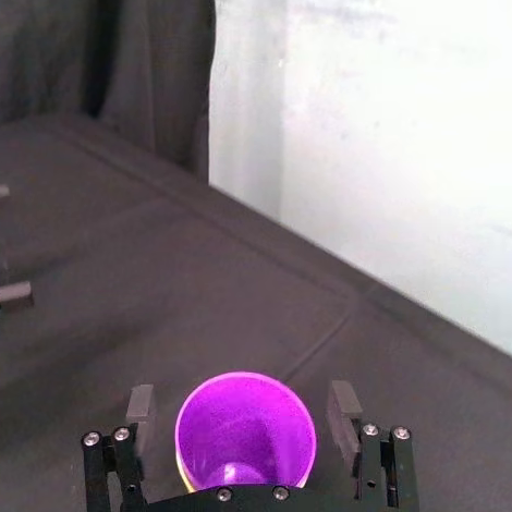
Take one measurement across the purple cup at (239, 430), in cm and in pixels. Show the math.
Actual size ≈ 6.4 cm
Edge pixels: (176, 433), (314, 427)
Size in pixels = √((314 - 176)² + (433 - 427)²) = 138 px
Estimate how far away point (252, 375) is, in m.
0.218
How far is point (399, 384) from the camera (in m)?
0.322
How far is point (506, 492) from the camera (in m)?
0.263
